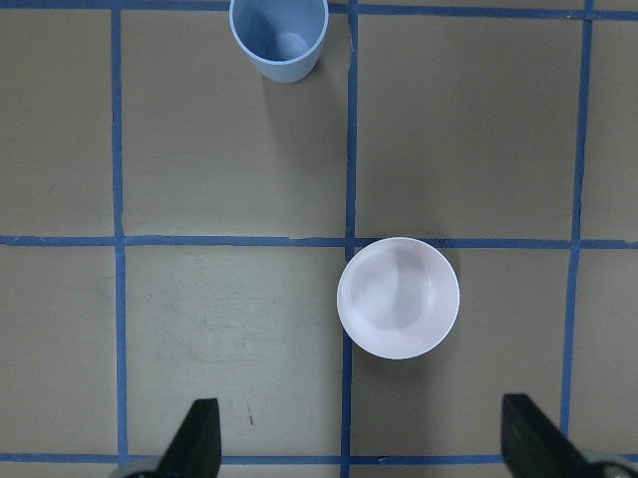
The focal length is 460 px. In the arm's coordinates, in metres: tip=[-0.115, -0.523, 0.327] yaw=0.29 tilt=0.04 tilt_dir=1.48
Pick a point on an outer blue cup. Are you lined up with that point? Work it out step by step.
Outer blue cup: pixel (280, 34)
Going straight down, the gripper lands at: (328, 275)
Offset right in the picture ≈ -0.045 m
Offset up in the picture ≈ 0.247 m
Picture right, in the arm's axes = (cos(yaw), sin(yaw)) = (cos(0.29), sin(0.29)) = (0.958, 0.286)
Picture up, in the arm's axes = (-sin(yaw), cos(yaw)) = (-0.286, 0.958)
Move = offset right × picture right + offset up × picture up = -0.045 × (0.958, 0.286) + 0.247 × (-0.286, 0.958) = (-0.114, 0.224) m
Target = tip + move = (-0.115, -0.523) + (-0.114, 0.224) = (-0.229, -0.299) m
Length of the move = √((-0.114)² + 0.224²) = 0.251 m
Lined up (within 0.02 m)? 0.251 ≥ 0.02, so no
